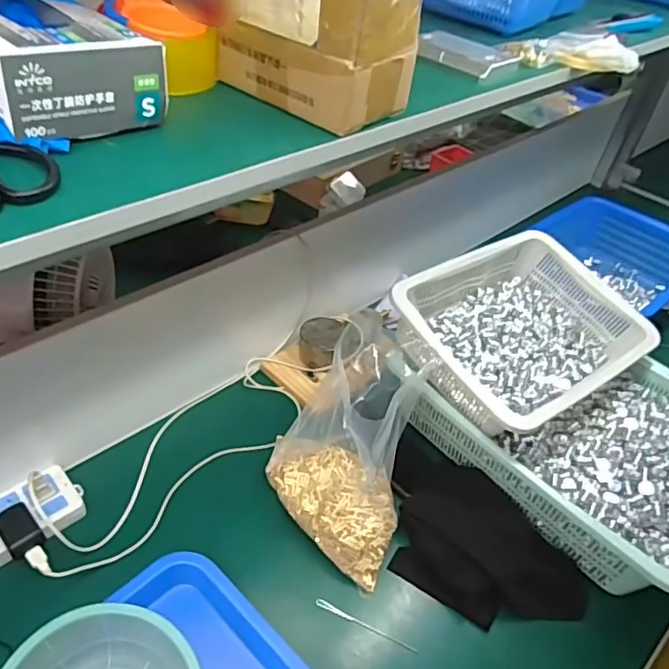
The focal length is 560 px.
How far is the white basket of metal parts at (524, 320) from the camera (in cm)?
76.4
